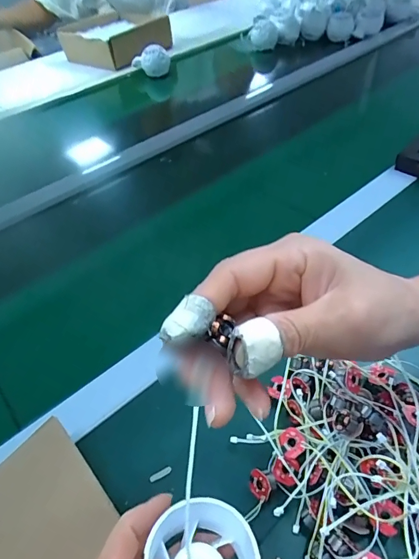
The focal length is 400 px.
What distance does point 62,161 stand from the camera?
1244 millimetres

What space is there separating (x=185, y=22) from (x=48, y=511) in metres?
1.553

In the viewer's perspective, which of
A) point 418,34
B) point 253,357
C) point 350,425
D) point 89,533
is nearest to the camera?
point 253,357

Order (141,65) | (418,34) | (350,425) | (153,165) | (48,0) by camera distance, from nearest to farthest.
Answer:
(350,425) < (153,165) < (141,65) < (418,34) < (48,0)

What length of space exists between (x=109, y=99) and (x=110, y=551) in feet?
3.493

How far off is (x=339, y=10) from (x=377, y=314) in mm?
1126

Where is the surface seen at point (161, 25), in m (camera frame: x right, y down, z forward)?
(-0.119, -0.625, 0.972)

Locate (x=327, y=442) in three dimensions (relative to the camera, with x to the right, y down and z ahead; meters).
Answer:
(0.085, 0.118, 0.285)

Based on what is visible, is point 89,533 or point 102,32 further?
point 102,32

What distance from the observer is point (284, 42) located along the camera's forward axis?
39.55 inches

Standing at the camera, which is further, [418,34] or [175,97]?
[175,97]

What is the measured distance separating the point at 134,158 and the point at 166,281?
236mm

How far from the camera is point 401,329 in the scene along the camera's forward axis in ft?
0.568

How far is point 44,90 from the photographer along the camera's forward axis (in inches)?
40.20

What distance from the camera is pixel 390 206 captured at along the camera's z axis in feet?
1.669

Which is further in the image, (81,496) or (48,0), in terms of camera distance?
(48,0)

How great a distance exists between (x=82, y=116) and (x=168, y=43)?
0.306 meters

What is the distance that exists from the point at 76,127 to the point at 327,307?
45.51 inches

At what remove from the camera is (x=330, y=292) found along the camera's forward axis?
172mm

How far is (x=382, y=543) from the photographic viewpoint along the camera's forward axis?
260 mm

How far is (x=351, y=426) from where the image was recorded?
0.903 ft

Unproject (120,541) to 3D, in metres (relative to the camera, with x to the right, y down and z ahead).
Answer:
(-0.038, 0.111, 0.168)

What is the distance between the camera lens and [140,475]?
0.305 meters
